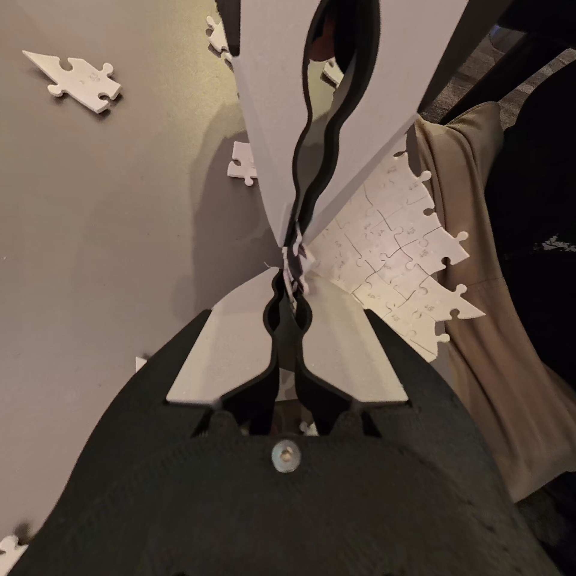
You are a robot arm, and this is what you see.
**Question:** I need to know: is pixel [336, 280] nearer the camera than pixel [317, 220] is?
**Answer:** no

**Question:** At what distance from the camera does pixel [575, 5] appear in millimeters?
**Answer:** 201

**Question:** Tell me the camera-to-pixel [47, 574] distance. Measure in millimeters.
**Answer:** 36

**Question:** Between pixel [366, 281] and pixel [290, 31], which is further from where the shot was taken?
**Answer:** pixel [366, 281]

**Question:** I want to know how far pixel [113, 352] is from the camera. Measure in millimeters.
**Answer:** 127

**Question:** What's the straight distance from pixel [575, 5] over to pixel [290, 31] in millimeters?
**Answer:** 320

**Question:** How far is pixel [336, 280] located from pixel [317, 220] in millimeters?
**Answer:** 78

